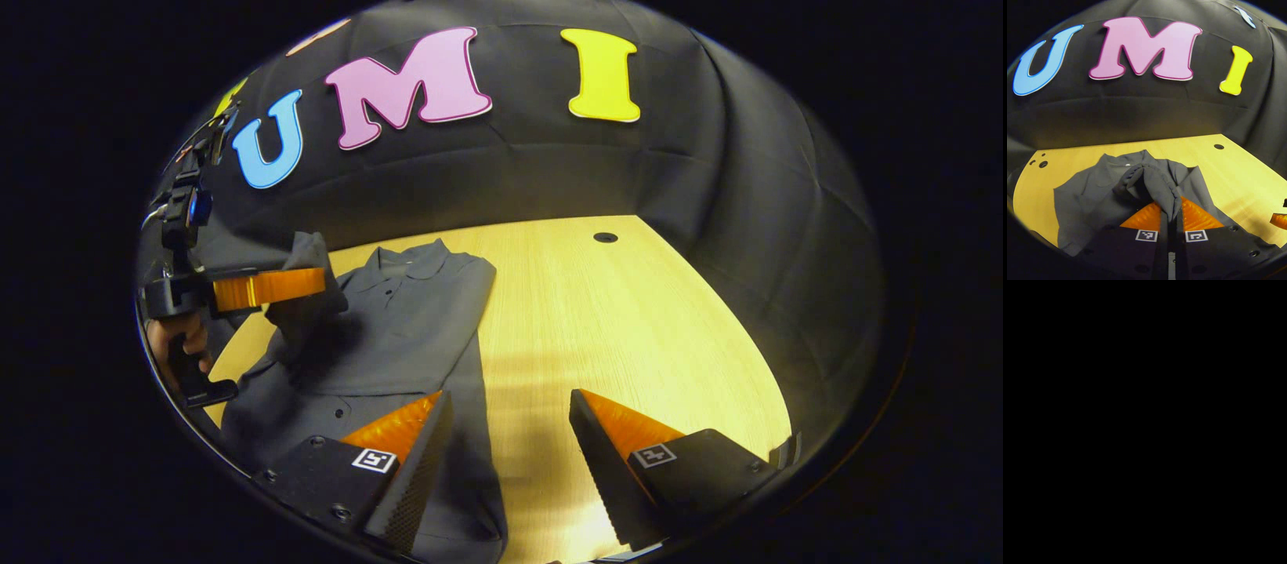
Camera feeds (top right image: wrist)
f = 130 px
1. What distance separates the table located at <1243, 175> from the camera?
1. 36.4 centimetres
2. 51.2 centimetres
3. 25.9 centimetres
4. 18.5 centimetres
1.
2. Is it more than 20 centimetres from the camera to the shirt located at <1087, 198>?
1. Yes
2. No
1.
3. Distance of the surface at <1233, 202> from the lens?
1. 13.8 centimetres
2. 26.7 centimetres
2.
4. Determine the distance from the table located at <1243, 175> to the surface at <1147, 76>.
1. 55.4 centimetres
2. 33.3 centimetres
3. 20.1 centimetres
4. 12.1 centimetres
1.
